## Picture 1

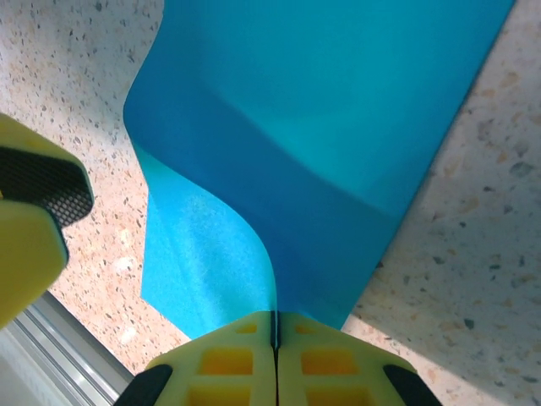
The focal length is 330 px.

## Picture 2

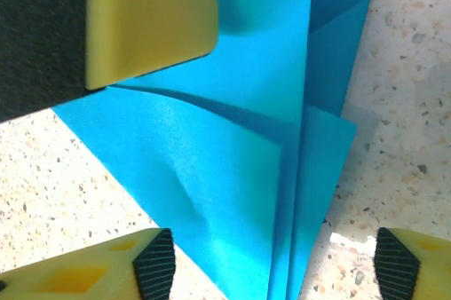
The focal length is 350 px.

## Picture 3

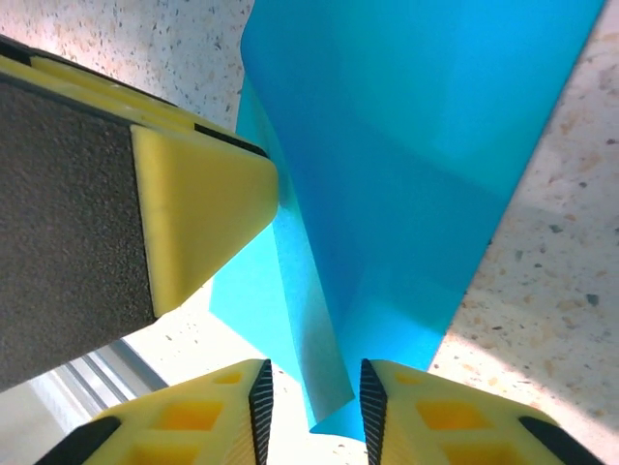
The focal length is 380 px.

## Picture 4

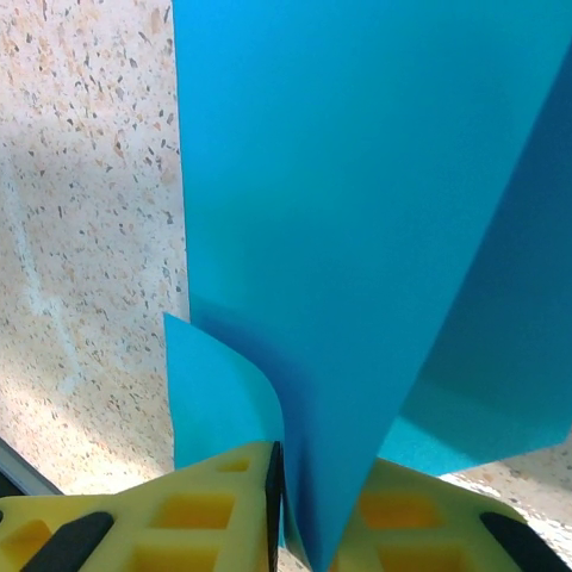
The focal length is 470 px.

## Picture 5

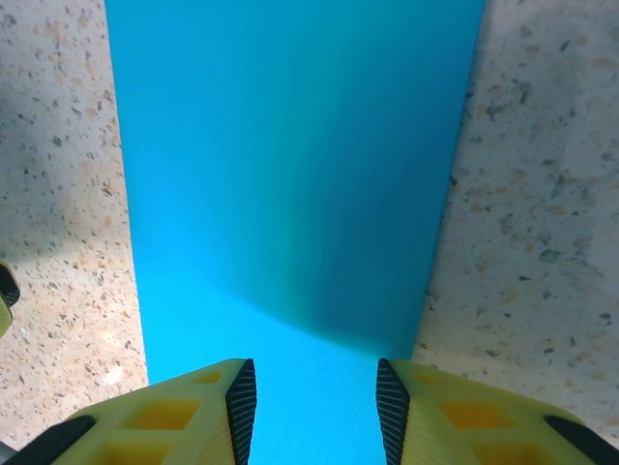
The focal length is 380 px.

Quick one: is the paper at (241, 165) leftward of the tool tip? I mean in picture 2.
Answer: yes
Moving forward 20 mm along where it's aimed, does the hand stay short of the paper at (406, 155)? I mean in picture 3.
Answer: yes
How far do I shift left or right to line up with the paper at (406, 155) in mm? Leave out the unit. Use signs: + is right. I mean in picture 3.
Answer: 25
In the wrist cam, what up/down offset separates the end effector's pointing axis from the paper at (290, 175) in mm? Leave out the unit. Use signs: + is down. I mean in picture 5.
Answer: -44
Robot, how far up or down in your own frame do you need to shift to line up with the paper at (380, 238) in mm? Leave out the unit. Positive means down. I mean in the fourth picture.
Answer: -42
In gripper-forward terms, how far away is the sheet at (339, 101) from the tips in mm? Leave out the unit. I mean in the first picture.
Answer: 19
